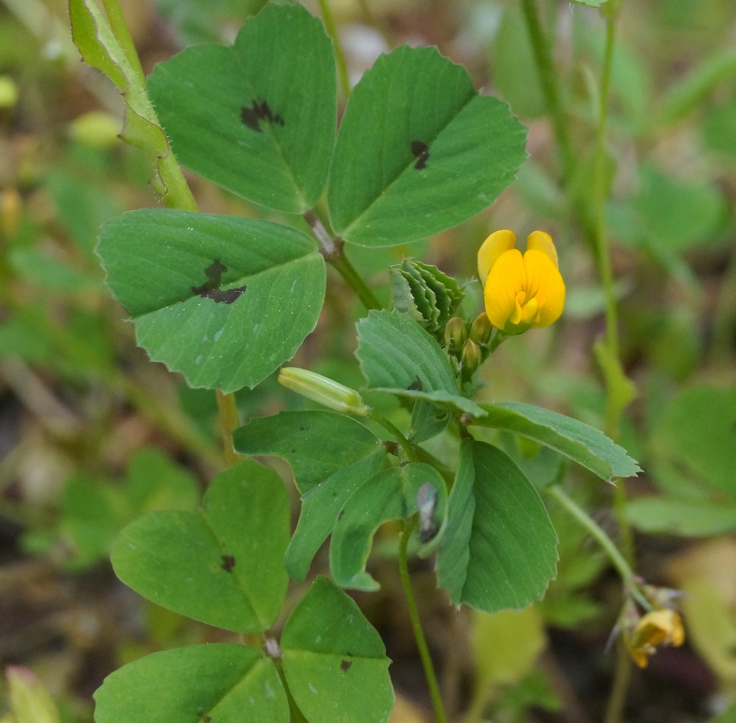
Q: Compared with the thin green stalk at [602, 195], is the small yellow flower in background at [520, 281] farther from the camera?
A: No.
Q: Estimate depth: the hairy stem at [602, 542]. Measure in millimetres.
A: Close to 80 millimetres.
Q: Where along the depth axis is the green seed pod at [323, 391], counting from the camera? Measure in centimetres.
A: Maybe 7.0 centimetres.
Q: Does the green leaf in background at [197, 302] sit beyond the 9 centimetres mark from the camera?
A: No.
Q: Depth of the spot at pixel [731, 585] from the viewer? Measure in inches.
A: The camera is 4.5 inches from the spot at pixel [731, 585].
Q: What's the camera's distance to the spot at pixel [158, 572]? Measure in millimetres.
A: 76 millimetres from the camera.
